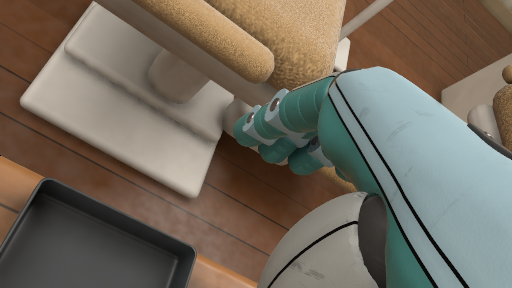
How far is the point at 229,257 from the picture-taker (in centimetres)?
161.1

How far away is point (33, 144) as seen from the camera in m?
1.36

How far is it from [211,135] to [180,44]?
0.59 meters

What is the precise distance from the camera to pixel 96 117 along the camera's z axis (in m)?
1.46

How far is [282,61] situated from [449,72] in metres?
2.65

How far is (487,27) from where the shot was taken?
4.16 meters

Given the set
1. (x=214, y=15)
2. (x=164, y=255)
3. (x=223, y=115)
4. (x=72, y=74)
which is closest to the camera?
(x=164, y=255)

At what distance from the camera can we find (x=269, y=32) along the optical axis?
1014 millimetres

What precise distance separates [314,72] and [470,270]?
102.2cm

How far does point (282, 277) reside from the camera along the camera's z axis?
0.10 metres

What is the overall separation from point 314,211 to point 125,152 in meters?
1.44

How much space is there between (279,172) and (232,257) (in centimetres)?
45.3

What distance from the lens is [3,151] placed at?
130.7cm

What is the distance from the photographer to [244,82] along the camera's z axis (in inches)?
45.99

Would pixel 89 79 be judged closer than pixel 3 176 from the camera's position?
No

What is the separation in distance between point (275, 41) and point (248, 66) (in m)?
0.11

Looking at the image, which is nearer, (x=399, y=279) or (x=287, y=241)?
(x=399, y=279)

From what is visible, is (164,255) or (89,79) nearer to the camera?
(164,255)

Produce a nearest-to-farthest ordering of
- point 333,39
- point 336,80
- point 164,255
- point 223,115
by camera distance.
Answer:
1. point 336,80
2. point 164,255
3. point 333,39
4. point 223,115

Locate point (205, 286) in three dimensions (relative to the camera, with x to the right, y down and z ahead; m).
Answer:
(-0.060, 0.170, 0.537)

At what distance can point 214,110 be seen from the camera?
170.4 cm

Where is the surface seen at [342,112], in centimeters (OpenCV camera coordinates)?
(2.4, -0.9, 12.5)

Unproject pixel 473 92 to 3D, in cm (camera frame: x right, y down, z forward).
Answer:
(135.6, -32.1, 279.8)
